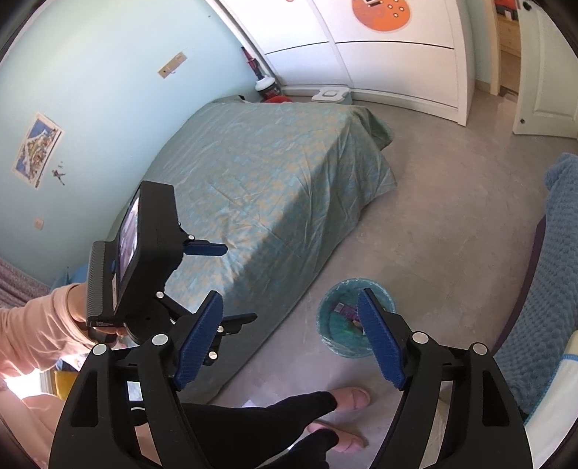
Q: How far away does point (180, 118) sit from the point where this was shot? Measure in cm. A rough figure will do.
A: Close to 158 cm.
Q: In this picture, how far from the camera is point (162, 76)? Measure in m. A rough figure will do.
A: Approximately 1.28 m.
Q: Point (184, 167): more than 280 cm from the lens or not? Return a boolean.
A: False
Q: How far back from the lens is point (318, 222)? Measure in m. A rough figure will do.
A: 0.81 m or so.
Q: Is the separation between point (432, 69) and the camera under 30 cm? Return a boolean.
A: False
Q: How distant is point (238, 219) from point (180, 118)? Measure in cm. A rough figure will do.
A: Around 146 cm.
